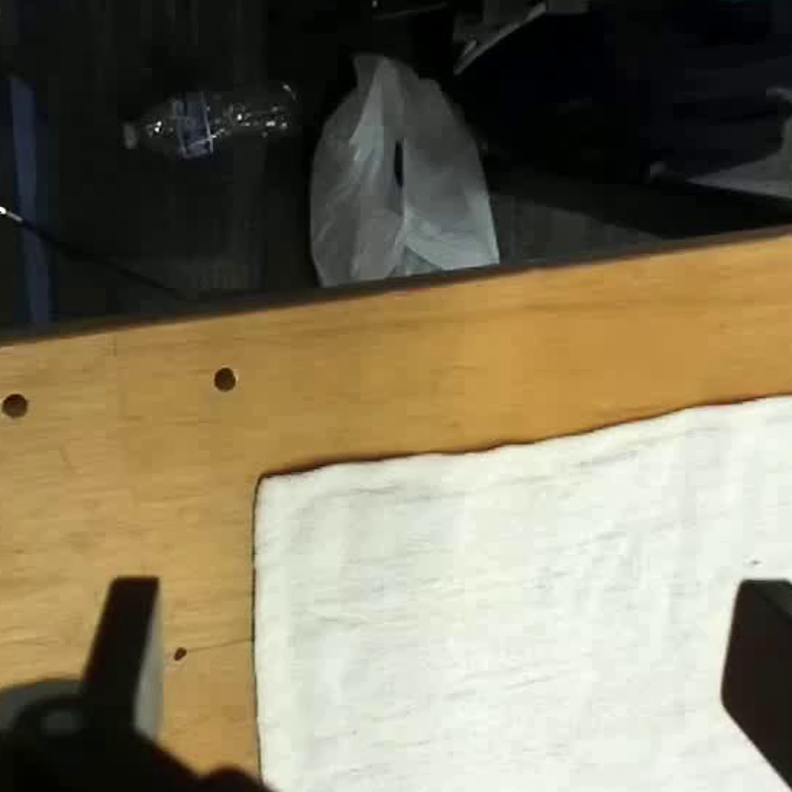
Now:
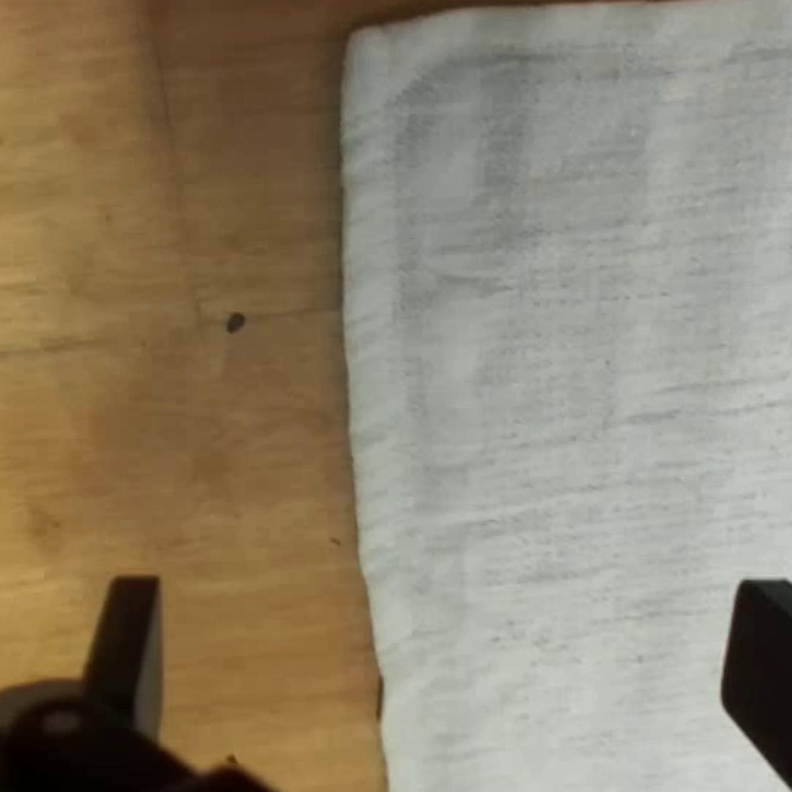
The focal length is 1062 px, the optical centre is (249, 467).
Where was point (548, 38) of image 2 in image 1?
[386, 478]
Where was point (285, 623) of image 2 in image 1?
out of view
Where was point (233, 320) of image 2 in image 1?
[178, 653]
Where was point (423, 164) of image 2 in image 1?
[308, 552]
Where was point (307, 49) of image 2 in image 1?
[233, 487]
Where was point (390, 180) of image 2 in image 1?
[287, 563]
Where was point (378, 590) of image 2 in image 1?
out of view
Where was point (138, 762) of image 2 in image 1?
on the gripper
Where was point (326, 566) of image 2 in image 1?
out of view
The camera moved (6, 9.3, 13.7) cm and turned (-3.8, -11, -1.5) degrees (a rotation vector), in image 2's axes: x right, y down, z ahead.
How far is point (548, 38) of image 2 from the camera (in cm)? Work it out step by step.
In image 1: (386, 478)
Lens distortion: small
Without the rotation = (386, 478) rotated by (3.8, 11, 1.5) degrees = (602, 413)
Disparity in y = 413 - 38 = 375 px
Pixels from centre = 413 - 467 = -54 px
Depth = (focal length * move down - pixels from centre * move ahead) / disparity = (1062 * 9.3 - (-54) * 13.7) / 375 = (9876.6 - (-739.8)) / 375 = 10616.4 / 375 = 28.3 cm
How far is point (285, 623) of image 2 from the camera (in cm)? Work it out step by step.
In image 1: out of view, so can't triangulate
Estimated depth ~ 36.1 cm
